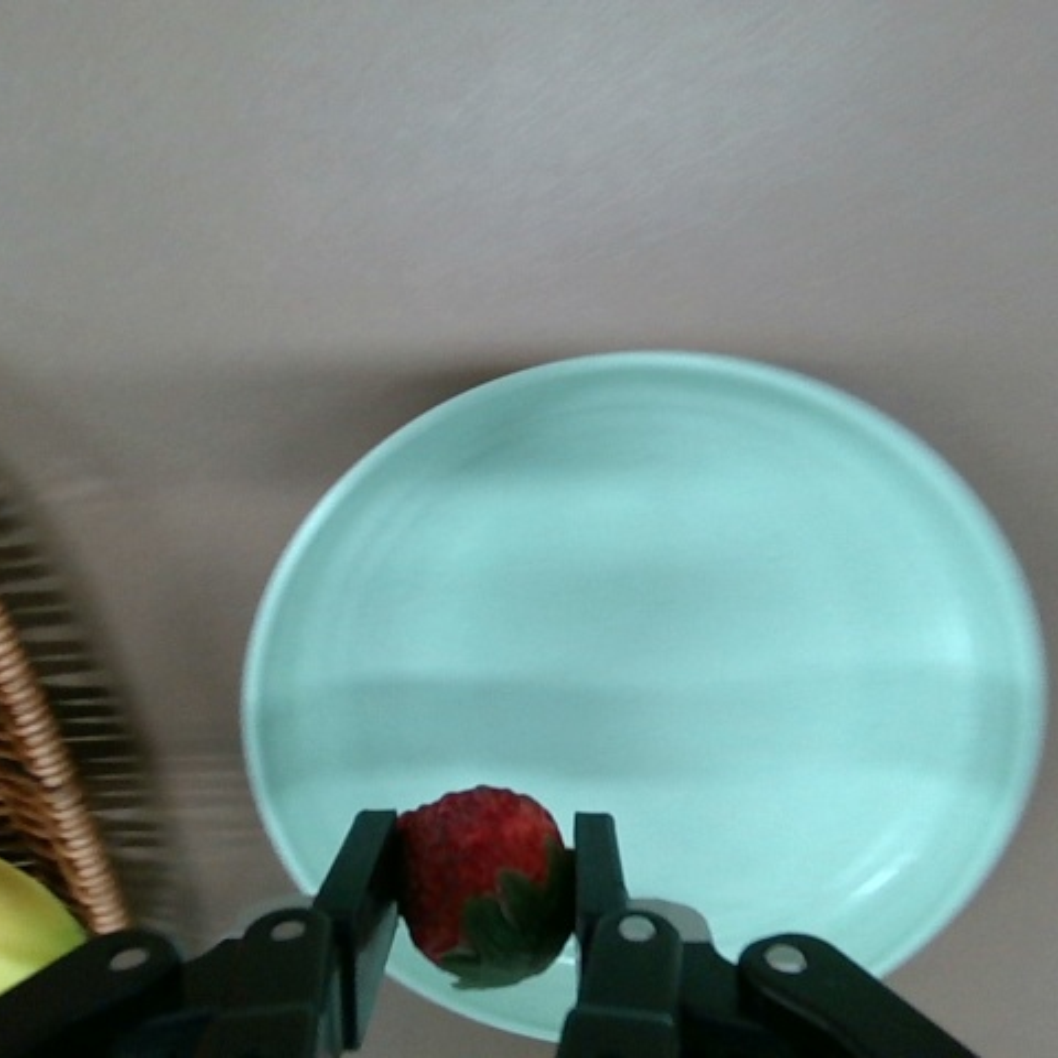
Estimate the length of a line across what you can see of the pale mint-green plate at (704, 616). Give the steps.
True span ~ 18.9 cm
Edges: (266, 589), (1045, 703)
Span in the image = sqrt((1045 - 266)**2 + (703 - 589)**2) = 787 px
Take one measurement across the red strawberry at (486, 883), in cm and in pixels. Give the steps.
True span ~ 3.2 cm
Edges: (484, 788), (489, 986)
Span in the image = sqrt((489 - 484)**2 + (986 - 788)**2) = 198 px
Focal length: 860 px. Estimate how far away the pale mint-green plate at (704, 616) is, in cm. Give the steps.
Distance from the camera = focal length * true span / span in the image = 860 * 18.9 / 787 = 20.7 cm
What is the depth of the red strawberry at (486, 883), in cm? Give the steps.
Distance from the camera = focal length * true span / span in the image = 860 * 3.2 / 198 = 13.9 cm
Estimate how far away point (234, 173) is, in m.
0.199
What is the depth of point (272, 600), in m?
0.203
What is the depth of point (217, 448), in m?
0.220
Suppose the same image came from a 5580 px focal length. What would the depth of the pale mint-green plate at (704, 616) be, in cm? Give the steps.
Distance from the camera = focal length * true span / span in the image = 5580 * 18.9 / 787 = 134.0 cm
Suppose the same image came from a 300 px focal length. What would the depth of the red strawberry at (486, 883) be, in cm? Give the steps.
Distance from the camera = focal length * true span / span in the image = 300 * 3.2 / 198 = 4.8 cm
